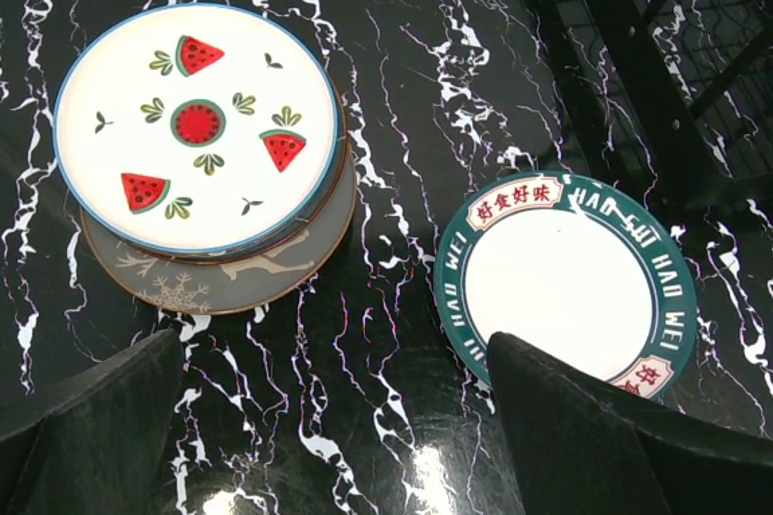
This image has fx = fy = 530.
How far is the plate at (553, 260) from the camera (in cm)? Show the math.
True size: about 19.8 cm
Edges: (437, 269), (695, 293)
Apparent size = sqrt((695 - 437)^2 + (293 - 269)^2) = 259 px
Depth = focal length * true size / apparent size = 530 * 19.8 / 259 = 40.5 cm
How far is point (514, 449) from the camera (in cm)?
12.9
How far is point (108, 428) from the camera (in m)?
0.101
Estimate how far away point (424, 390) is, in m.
0.389
